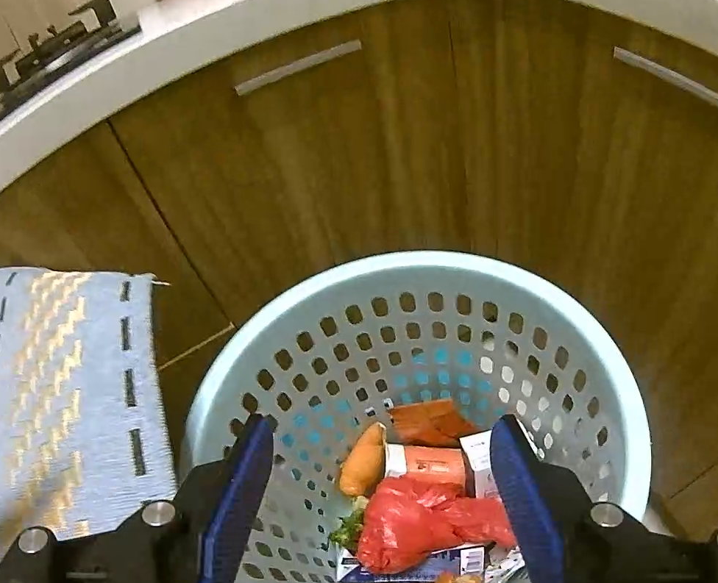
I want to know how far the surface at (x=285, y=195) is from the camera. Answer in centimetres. About 54 cm
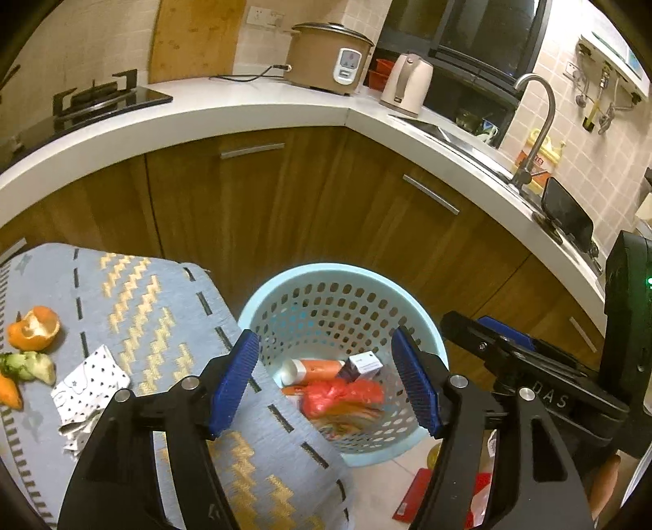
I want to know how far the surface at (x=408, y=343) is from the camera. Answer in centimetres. About 10 cm
